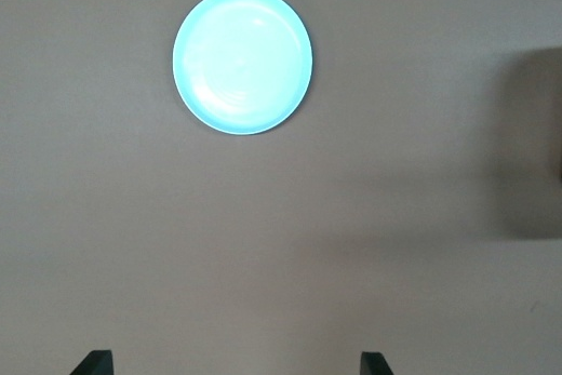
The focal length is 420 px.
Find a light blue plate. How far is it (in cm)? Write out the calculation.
Pixel: (242, 59)
Edges: (172, 61), (312, 61)
Size in the image = 312 - 172 = 140 px
Real size ≈ 18.7 cm
Depth = focal length * real size / size in the image = 420 * 18.7 / 140 = 56.1 cm
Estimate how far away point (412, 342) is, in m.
0.634
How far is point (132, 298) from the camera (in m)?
0.648
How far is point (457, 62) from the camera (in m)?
0.550
